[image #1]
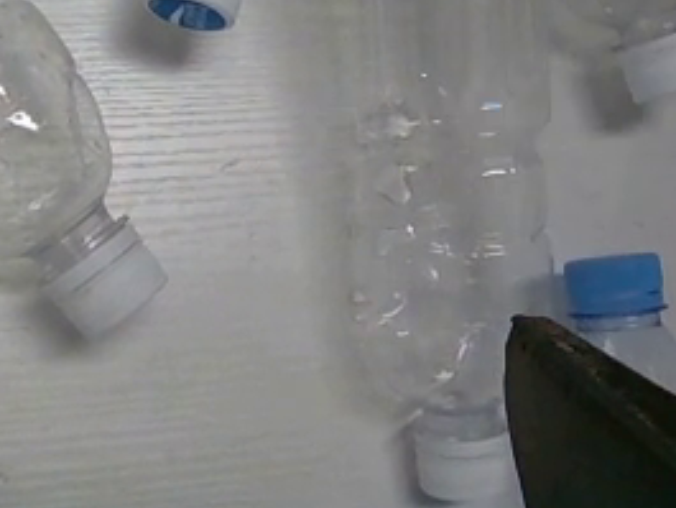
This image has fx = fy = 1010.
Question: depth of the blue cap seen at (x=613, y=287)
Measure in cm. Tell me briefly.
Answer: Maybe 34.4 cm.

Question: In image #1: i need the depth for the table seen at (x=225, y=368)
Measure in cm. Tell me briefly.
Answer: About 33.1 cm from the camera.

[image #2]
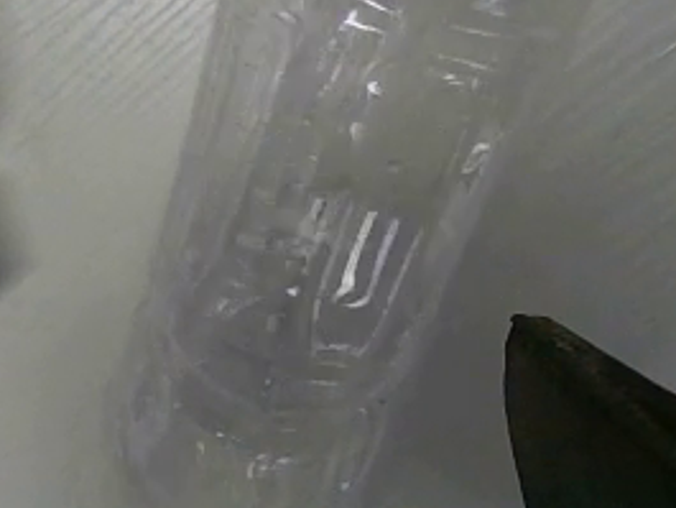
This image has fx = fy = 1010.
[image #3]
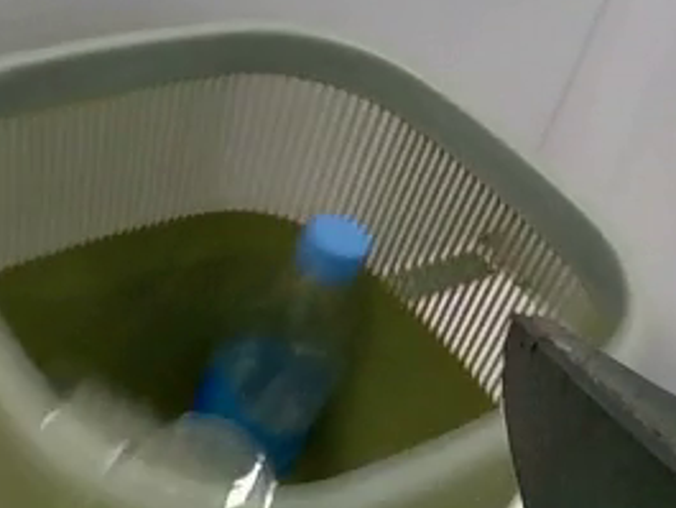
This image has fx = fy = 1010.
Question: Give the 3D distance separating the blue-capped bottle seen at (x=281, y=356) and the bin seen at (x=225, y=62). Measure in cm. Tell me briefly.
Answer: Roughly 16.0 cm.

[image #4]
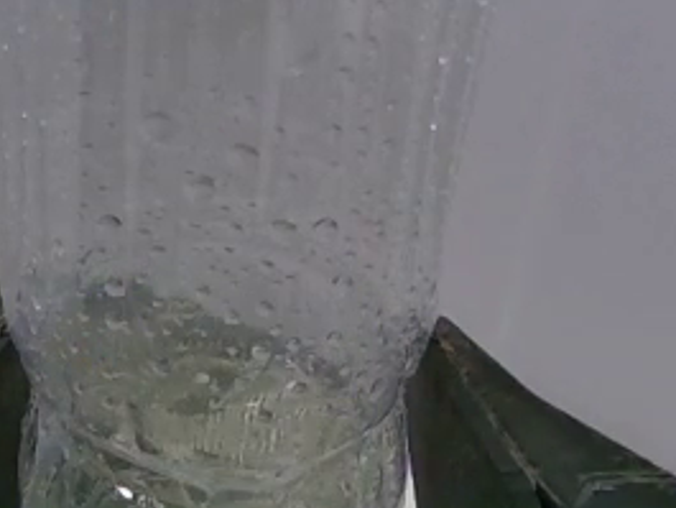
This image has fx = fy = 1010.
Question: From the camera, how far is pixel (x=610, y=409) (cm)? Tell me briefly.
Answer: About 83.3 cm from the camera.

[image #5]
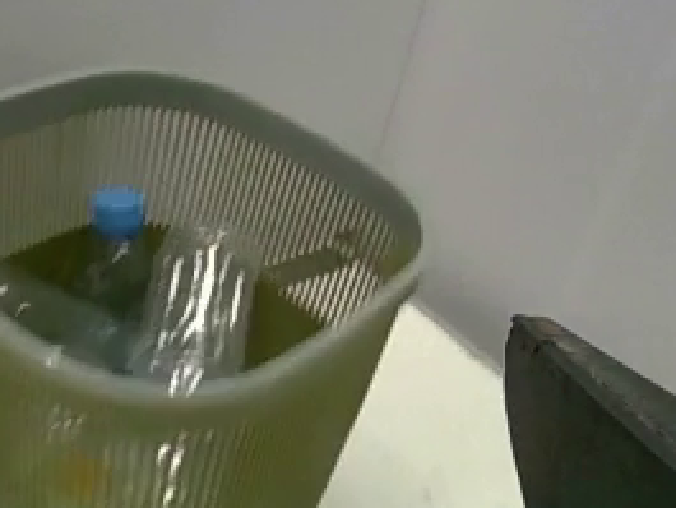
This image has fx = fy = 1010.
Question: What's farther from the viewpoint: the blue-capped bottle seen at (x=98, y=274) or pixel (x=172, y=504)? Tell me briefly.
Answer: Looks like the blue-capped bottle seen at (x=98, y=274).

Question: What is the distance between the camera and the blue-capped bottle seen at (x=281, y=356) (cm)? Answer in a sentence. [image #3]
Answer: It's roughly 53.4 cm from the lens.

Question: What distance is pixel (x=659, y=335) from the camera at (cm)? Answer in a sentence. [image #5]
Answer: I'd say 88.7 cm.

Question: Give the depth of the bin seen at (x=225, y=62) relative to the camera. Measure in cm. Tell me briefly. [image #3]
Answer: Somewhere near 47.0 cm.

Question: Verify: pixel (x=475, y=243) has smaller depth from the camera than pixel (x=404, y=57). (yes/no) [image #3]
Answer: yes

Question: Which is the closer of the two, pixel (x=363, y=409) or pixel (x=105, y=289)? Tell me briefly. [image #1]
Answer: Closer: pixel (x=105, y=289)

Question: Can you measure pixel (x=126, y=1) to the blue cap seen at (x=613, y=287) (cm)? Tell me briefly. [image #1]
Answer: Roughly 18.9 cm.

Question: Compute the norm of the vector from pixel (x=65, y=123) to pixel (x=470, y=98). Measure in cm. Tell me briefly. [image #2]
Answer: ~9.6 cm

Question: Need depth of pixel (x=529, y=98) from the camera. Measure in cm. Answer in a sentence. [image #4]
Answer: Pixel (x=529, y=98) sits about 76.3 cm away.

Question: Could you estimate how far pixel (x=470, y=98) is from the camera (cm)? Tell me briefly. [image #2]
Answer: 22.9 cm, roughly.

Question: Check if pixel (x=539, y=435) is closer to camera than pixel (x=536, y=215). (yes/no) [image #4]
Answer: yes

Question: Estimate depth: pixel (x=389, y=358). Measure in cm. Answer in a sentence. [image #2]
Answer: The depth is 24.8 cm.

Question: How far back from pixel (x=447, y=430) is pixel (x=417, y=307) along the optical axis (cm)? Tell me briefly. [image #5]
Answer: About 15.0 cm.

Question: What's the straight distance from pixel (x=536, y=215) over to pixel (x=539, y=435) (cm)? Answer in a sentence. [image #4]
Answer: I'd say 71.5 cm.

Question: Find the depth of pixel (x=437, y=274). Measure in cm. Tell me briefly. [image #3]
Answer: Estimated at 48.7 cm.

